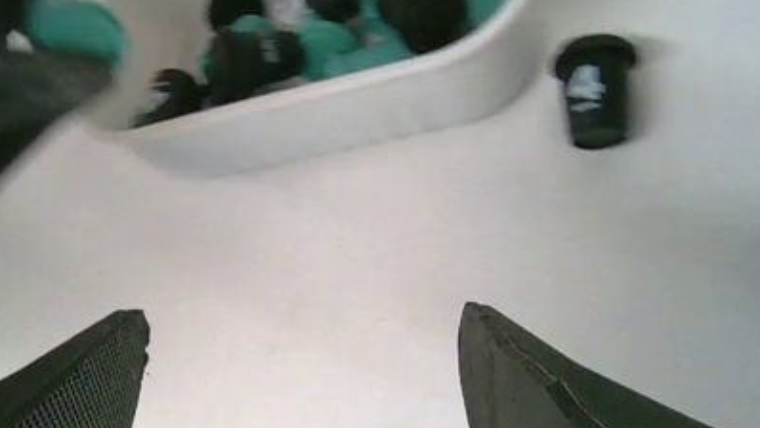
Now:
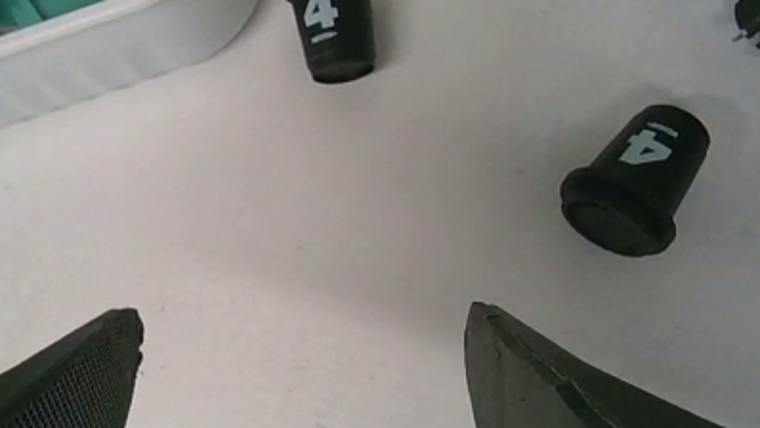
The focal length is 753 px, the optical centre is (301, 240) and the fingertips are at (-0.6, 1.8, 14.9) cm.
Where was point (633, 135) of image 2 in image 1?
out of view
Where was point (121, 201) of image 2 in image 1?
[387, 228]
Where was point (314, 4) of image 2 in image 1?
[582, 79]
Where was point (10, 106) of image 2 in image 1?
[309, 141]
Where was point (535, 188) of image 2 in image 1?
out of view
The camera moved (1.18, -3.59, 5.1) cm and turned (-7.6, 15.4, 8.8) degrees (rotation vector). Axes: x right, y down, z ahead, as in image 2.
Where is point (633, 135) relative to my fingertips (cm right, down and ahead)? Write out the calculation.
Match in image 1: out of view, so can't triangulate
Estimated depth ≈ 22.9 cm
Right of the camera = (x − centre x) × depth ÷ focal length = (633 − 301) × 22.9 ÷ 753 = 10.1 cm
Down from the camera = (y − centre y) × depth ÷ focal length = (135 − 240) × 22.9 ÷ 753 = -3.2 cm
From the fingertips = (right, down, depth) − fingertips = (10.1, -3.2, 22.9) − (-0.6, 1.8, 14.9) = (10.7, -5.0, 8.0) cm
Between the fingers? no
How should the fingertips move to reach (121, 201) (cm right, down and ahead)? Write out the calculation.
Match in image 1: (387, 228)
Lens distortion: small
Corrected for the turn = (387, 228) rotated by (7.6, -15.4, -8.8) degrees = (173, 129)
Shift in y = 129 − 201 = -72 px
Pixels from centre = 129 − 240 = -111 px
Depth = (focal length × move down − pixels from centre × move ahead) ÷ shift = (753 × (-3.59) − (-111) × 5.1) ÷ (-72) = (-2703.27 − (-566.1)) ÷ (-72) = -2137.17 ÷ (-72) = 29.7 cm
Right of the camera = (x − centre x) × depth ÷ focal length = (121 − 301) × 29.7 ÷ 753 = -7.1 cm
Down from the camera = (y − centre y) × depth ÷ focal length = (201 − 240) × 29.7 ÷ 753 = -1.5 cm
From the fingertips = (right, down, depth) − fingertips = (-7.1, -1.5, 29.7) − (-0.6, 1.8, 14.9) = (-6.5, -3.3, 14.8) cm
Between the fingers? no
